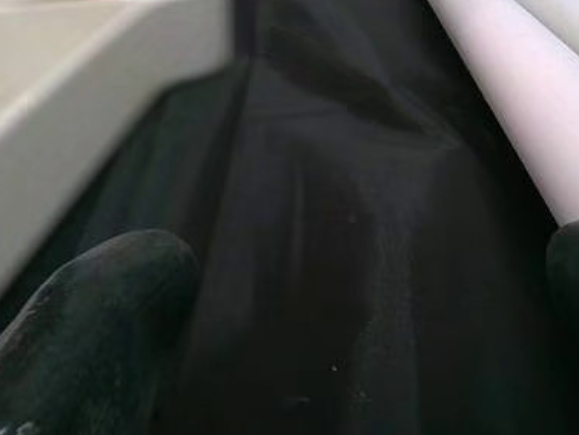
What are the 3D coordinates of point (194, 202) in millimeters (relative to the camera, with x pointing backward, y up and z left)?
(-171, 4, 26)

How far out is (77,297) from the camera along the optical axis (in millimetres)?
75

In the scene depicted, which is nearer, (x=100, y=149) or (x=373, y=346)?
(x=373, y=346)

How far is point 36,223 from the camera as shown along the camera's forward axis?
15.0cm

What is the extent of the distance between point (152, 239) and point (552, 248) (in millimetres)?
66

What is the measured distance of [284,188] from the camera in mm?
177

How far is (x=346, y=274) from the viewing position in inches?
5.69

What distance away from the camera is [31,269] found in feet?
0.471

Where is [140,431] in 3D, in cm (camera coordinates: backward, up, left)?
(-7.8, -2.6, 1.8)

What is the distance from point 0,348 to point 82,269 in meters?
0.016

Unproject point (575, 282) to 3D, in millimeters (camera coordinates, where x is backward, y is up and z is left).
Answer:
(-93, -10, -43)

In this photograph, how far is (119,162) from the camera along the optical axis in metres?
0.175

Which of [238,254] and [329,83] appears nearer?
[238,254]

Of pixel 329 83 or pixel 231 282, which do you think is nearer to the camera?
pixel 231 282

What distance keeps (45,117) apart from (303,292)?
0.082 m

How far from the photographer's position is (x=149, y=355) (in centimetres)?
8.2

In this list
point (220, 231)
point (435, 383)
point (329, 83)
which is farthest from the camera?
point (329, 83)

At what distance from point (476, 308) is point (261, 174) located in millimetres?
77

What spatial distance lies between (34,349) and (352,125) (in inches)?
5.92

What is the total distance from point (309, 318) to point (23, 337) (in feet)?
0.239

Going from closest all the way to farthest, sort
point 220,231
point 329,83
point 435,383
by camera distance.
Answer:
point 435,383
point 220,231
point 329,83

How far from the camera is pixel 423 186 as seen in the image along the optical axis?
0.174 m

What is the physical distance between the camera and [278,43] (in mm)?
256
